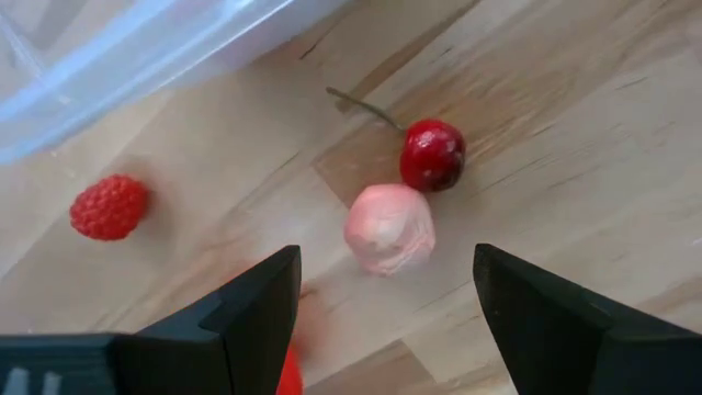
Give the straight-line distance between the raspberry @ (108,209) and the tool tip. Measure in cm.
11.1 centimeters
Estimate the sideways and vertical offset of the cherry @ (432,158) from the gripper's line of sight. Measure in cm.
Right 1.2 centimeters, up 2.9 centimeters
How far forward until the jaws are level with the cherry @ (432,158) in cm?
1.0 centimeters
